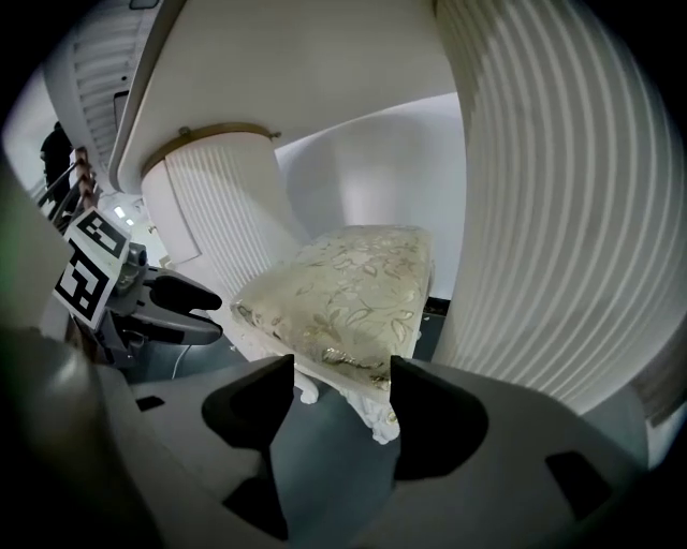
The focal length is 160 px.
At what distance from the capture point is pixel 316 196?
0.588m

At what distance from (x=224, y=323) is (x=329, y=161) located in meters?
0.612

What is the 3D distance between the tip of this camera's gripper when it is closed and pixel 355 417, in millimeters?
420

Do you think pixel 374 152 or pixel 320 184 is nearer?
pixel 374 152

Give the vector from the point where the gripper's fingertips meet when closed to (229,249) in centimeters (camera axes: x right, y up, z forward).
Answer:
(-24.3, 11.4, 20.7)

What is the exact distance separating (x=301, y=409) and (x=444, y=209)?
0.727 metres

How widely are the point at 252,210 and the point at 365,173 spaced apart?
359 mm

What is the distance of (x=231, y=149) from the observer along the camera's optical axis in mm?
244

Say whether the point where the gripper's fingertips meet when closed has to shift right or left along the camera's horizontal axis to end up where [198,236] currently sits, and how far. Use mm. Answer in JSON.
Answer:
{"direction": "left", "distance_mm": 293}

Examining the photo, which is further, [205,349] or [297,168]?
[205,349]

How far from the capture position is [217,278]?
1.059ft

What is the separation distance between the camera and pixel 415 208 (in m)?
0.454

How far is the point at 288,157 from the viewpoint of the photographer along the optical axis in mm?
522

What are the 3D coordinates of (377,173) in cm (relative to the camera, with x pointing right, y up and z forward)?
(10.8, 32.4, 44.8)

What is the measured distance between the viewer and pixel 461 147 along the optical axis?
29.8 centimetres

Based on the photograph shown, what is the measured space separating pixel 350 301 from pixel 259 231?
305 mm

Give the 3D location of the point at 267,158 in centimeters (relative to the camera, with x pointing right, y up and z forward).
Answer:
(-18.7, 29.8, 33.2)

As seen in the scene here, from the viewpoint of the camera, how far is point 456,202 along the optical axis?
1.259 ft

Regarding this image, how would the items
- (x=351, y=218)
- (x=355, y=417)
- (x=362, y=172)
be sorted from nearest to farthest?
(x=355, y=417) < (x=362, y=172) < (x=351, y=218)

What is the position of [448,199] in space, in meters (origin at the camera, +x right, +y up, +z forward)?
(0.304, 0.223, 0.394)

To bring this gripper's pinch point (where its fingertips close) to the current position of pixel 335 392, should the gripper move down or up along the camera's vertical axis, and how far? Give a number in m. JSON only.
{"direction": "down", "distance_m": 0.299}

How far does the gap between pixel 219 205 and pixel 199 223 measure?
57mm

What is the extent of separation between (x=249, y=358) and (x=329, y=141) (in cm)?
78.4

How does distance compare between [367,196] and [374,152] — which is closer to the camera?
[374,152]

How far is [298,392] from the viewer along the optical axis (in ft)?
1.403

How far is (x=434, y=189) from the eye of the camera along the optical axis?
397 millimetres

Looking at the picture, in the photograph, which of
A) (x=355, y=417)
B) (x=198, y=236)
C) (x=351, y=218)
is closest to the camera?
(x=198, y=236)
